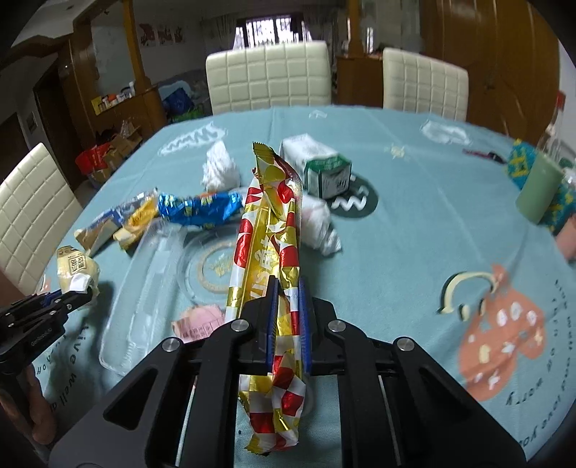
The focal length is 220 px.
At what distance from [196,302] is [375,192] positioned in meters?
0.233

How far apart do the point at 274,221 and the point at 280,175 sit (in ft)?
0.123

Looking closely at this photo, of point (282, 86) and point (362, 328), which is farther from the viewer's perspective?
point (282, 86)

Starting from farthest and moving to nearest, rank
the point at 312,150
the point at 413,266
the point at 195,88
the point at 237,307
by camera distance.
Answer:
the point at 195,88
the point at 312,150
the point at 413,266
the point at 237,307

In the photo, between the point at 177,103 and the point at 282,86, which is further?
the point at 177,103

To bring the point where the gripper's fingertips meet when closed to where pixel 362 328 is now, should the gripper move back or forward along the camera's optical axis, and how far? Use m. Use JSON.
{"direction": "forward", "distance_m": 0.020}

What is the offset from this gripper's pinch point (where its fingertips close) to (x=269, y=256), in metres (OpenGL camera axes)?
(-0.012, 0.021, -0.003)

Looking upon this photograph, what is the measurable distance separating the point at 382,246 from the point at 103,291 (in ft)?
1.013

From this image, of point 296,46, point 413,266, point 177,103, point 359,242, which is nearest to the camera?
point 413,266

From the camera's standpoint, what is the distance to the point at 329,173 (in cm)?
23.3

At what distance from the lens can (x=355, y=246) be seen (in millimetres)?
204

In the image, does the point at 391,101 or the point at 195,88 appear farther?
the point at 195,88

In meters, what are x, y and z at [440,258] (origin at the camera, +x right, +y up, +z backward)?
(0.153, -0.027, -0.183)

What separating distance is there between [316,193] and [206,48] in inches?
243.58

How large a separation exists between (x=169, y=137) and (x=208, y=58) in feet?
1.047

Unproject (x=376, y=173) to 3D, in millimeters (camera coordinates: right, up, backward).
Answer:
(125, 81, -287)

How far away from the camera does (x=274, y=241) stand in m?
0.136

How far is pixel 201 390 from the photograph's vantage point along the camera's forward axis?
44 mm

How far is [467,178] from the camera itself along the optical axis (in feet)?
0.902

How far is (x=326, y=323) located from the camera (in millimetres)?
76

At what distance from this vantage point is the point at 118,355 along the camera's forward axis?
0.133m

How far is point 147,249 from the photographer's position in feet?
0.730

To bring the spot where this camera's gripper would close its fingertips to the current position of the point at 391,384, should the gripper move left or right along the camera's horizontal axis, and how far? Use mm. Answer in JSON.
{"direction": "right", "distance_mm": 33}

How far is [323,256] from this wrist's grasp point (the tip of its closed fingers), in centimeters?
7.9

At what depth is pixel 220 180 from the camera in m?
0.271

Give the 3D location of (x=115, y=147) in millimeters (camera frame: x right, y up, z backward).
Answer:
(-1805, 877, -1679)

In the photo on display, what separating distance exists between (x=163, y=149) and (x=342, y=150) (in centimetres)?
39.1
